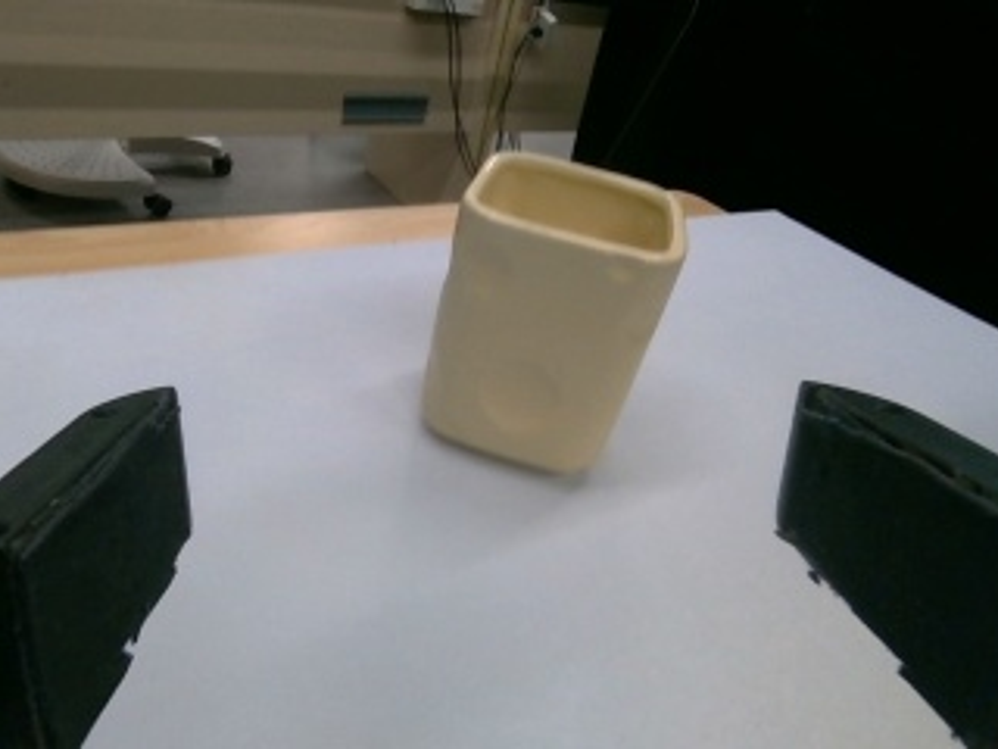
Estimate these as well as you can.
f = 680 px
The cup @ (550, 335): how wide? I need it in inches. 3.1 inches.
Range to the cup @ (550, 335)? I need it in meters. 0.250 meters.
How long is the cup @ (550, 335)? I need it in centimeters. 12.9 centimeters.
